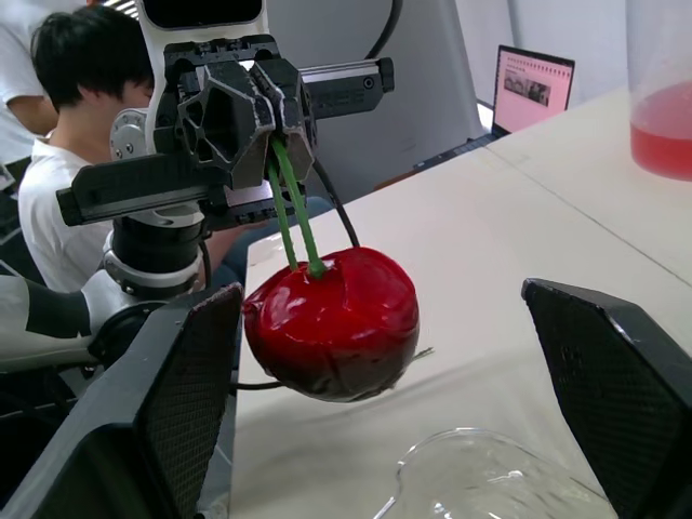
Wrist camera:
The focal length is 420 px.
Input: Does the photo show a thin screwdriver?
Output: No.
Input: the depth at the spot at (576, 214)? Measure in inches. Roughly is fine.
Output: 17 in.
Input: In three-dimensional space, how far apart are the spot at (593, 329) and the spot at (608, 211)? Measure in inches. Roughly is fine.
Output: 16 in.
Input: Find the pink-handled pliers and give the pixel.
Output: Not visible.
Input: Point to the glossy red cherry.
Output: (330, 322)
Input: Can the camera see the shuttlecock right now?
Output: No.
